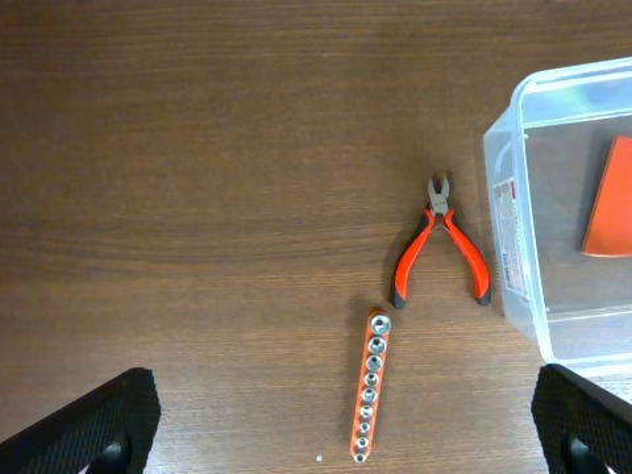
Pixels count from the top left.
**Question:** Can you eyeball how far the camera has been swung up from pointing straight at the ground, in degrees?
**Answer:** 5

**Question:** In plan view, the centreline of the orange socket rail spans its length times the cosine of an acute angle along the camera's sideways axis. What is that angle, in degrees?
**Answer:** 81

